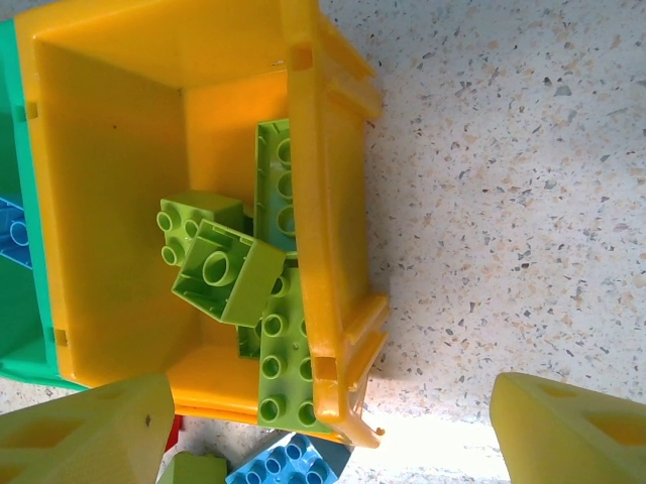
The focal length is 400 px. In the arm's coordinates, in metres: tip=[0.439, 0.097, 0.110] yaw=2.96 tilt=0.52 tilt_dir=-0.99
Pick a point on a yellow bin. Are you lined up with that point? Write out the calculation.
Yellow bin: pixel (148, 93)
Going straight down, the gripper lands at: (408, 301)
Offset right in the picture ≈ -0.118 m
Offset up in the picture ≈ 0.100 m
Picture right, in the arm's axes = (cos(yaw), sin(yaw)) = (cos(2.96), sin(2.96)) = (-0.984, 0.181)
Picture up, in the arm's axes = (-sin(yaw), cos(yaw)) = (-0.181, -0.984)
Move = offset right * picture right + offset up * picture up = -0.118 * (-0.984, 0.181) + 0.100 * (-0.181, -0.984) = (0.098, -0.120) m
New position = tip + move = (0.439, 0.097) + (0.098, -0.120) = (0.537, -0.023) m
Length of the move = sqrt(0.098^2 + (-0.120)^2) = 0.155 m
Lined up (within 0.02 m)? 0.155 >= 0.02, so no
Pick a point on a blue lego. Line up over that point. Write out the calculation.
Blue lego: pixel (14, 241)
Going straight down, the gripper lands at: (408, 301)
Offset right in the picture ≈ -0.204 m
Offset up in the picture ≈ 0.029 m
Picture right, in the arm's axes = (cos(yaw), sin(yaw)) = (cos(2.96), sin(2.96)) = (-0.984, 0.181)
Picture up, in the arm's axes = (-sin(yaw), cos(yaw)) = (-0.181, -0.984)
Move = offset right * picture right + offset up * picture up = -0.204 * (-0.984, 0.181) + 0.029 * (-0.181, -0.984) = (0.195, -0.065) m
New position = tip + move = (0.439, 0.097) + (0.195, -0.065) = (0.634, 0.032) m
Length of the move = sqrt(0.195^2 + (-0.065)^2) = 0.206 m
Lined up before moving (within 0.02 m)? 0.206 >= 0.02, so no
